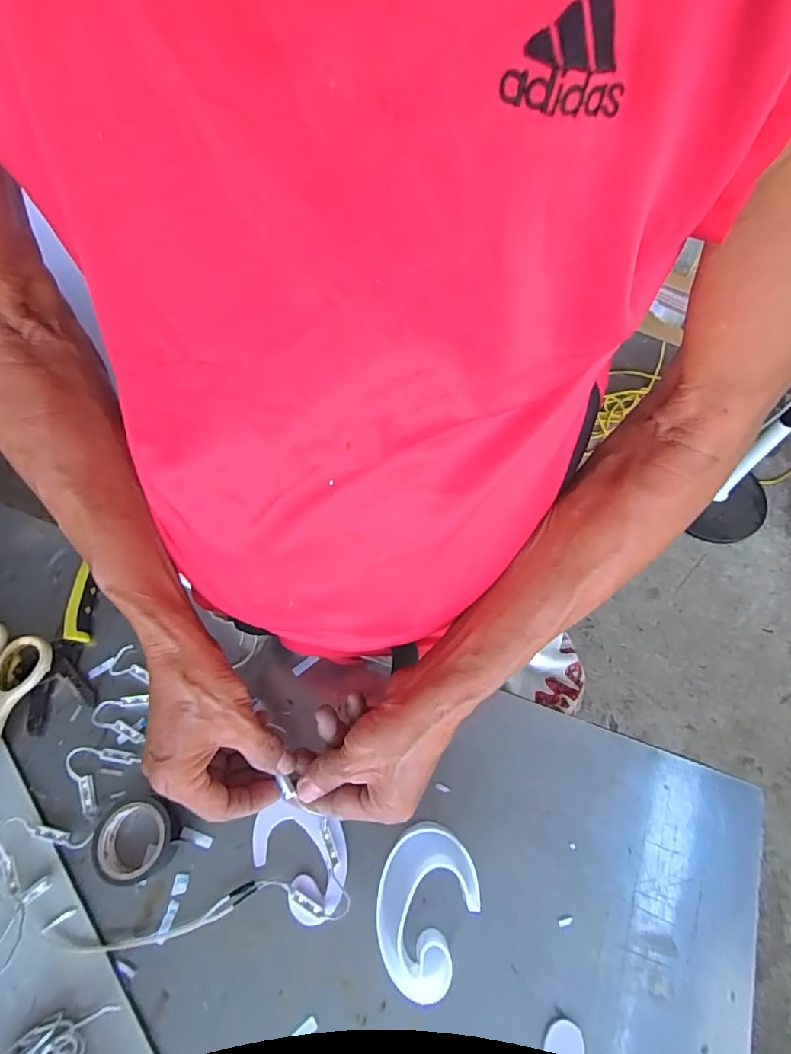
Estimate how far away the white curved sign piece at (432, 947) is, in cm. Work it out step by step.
Edge pixels: (457, 838), (396, 990)
True size: about 11.2 cm
Apparent size = sqrt((457 - 396)^2 + (990 - 838)^2) = 164 px
Focal length: about 510 px
Depth = focal length * true size / apparent size = 510 * 11.2 / 164 = 34.8 cm
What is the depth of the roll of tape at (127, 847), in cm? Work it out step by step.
Edge pixels: (134, 798), (134, 885)
True size: about 6.4 cm
Apparent size = 885 - 798 = 87 px
Depth = focal length * true size / apparent size = 510 * 6.4 / 87 = 37.5 cm
